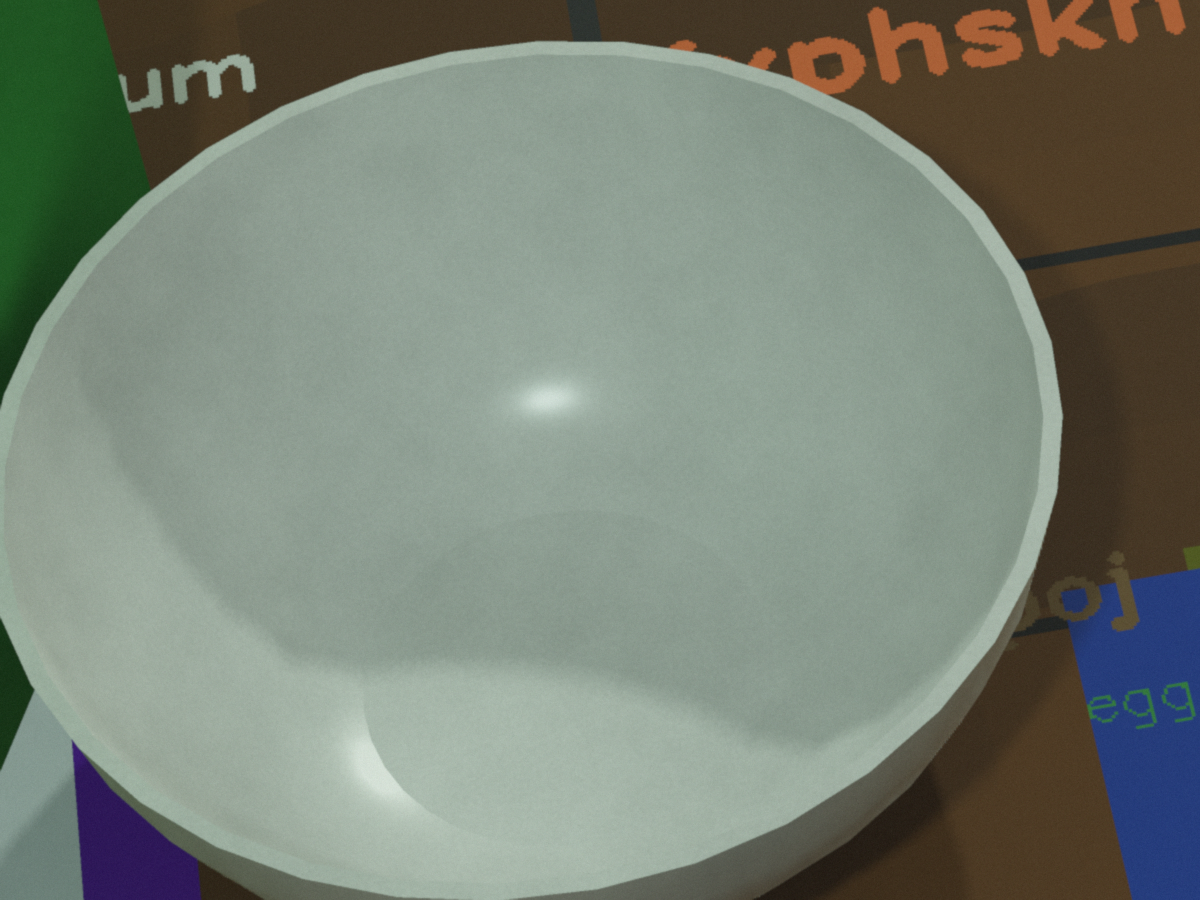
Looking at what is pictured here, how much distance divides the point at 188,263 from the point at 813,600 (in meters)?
0.120

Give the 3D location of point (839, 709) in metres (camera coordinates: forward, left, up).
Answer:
(0.820, -0.040, -0.043)

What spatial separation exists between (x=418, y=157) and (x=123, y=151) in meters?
0.052

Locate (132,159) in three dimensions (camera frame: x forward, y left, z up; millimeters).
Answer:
(859, 81, 50)

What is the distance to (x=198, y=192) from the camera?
83.1cm

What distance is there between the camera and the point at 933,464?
825 mm

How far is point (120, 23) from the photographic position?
0.948 m

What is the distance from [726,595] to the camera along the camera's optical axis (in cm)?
84.3

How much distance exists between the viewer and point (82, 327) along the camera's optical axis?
81.9 cm

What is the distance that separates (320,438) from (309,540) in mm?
18

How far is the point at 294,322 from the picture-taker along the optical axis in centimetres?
85.2

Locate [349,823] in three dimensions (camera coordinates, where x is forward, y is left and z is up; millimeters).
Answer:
(819, 41, -62)

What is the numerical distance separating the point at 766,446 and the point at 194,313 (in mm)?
101

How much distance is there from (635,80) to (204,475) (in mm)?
99

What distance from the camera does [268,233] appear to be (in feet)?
2.769

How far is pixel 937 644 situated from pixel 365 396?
0.382 ft

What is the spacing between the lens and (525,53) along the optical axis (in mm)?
838

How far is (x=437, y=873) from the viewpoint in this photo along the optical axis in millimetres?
811
